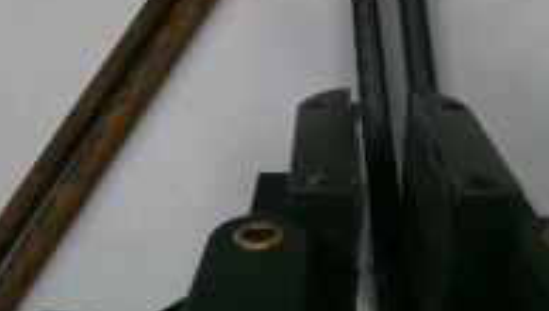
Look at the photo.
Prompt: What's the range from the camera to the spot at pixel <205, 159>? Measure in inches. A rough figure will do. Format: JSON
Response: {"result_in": 5}

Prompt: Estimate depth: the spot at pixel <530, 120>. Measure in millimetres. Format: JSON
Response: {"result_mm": 118}

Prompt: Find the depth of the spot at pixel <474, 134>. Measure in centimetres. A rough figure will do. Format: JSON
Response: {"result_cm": 8}

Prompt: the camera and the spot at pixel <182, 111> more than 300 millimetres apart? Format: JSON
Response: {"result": false}

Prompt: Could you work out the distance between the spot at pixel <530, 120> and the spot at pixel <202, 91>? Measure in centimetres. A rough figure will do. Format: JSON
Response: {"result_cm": 7}

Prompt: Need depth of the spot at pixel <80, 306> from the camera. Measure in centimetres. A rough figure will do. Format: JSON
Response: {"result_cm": 11}

